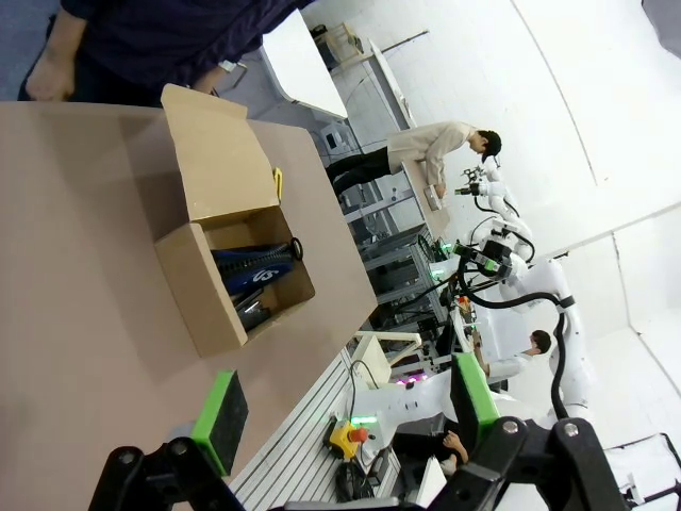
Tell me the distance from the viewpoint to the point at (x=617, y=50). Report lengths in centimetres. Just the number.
292.7
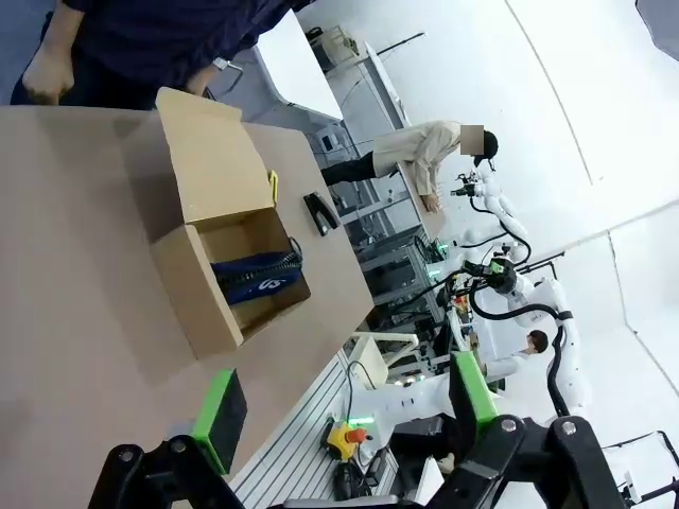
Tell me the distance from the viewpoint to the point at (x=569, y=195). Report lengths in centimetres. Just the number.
364.4
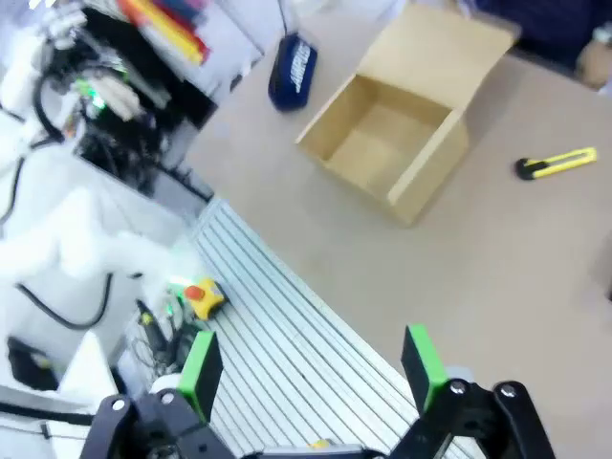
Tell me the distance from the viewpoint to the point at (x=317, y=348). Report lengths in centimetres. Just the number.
69.5
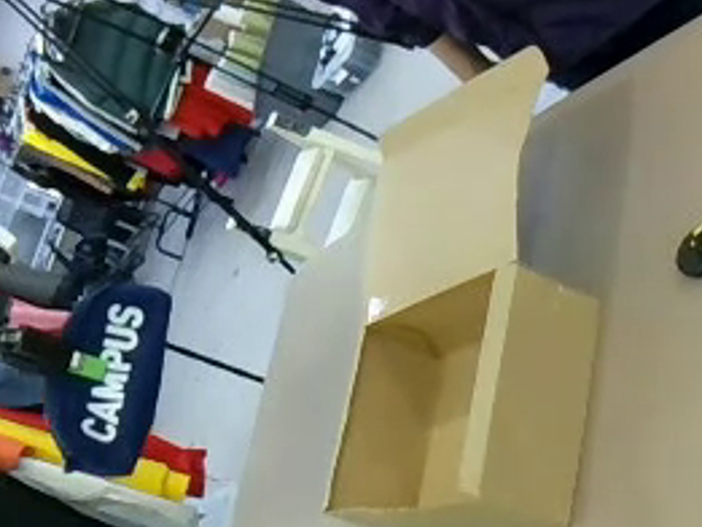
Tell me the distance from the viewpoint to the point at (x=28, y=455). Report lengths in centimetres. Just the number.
211.5
